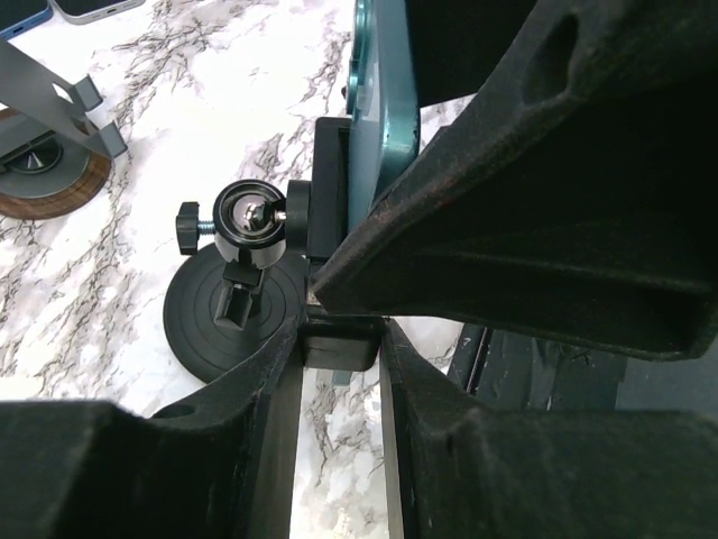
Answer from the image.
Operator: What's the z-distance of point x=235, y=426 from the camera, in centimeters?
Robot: The depth is 6 centimeters.
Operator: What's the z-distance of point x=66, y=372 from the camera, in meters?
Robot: Somewhere near 0.28 meters.
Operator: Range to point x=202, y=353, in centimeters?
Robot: Maybe 29 centimeters.
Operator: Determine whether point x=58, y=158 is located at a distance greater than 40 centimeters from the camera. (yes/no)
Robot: no
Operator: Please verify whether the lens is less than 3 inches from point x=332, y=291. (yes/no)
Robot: no
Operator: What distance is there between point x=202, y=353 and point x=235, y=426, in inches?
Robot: Approximately 10 inches.
